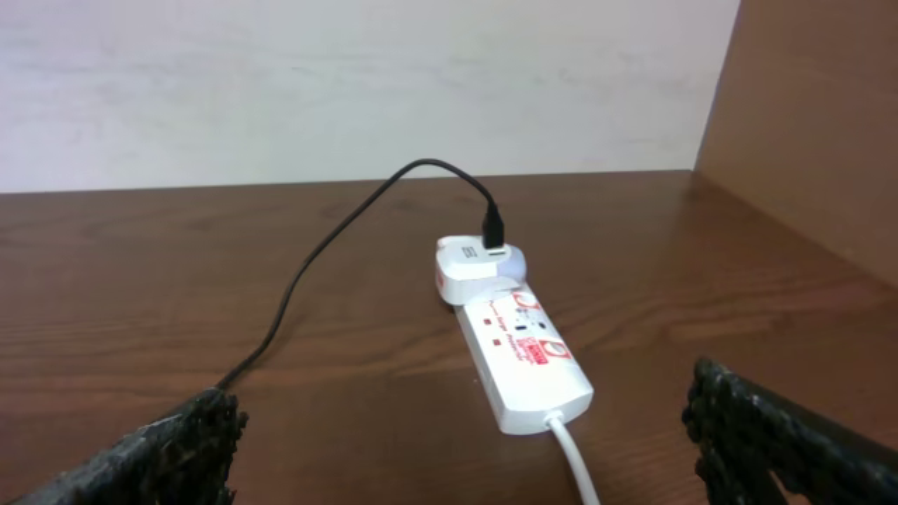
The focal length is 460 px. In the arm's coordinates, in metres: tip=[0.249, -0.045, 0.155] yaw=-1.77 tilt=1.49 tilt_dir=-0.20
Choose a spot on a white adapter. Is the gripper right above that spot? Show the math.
White adapter: pixel (470, 267)
Going straight down, the gripper lands: below the image
Offset right in the image ≈ 0.023 m
Offset up in the image ≈ 0.227 m
Image right, in the arm's axes = (cos(yaw), sin(yaw)) = (cos(-1.77), sin(-1.77)) = (-0.198, -0.980)
Image up, in the arm's axes = (-sin(yaw), cos(yaw)) = (0.980, -0.198)
Move = offset right × image right + offset up × image up = 0.023 × (-0.198, -0.980) + 0.227 × (0.980, -0.198) = (0.218, -0.067) m
New position = tip + move = (0.249, -0.045) + (0.218, -0.067) = (0.467, -0.112) m
Distance to move = √(0.218² + (-0.067)²) = 0.228 m
Lined up (within 0.02 m)? 0.228 ≥ 0.02, so no
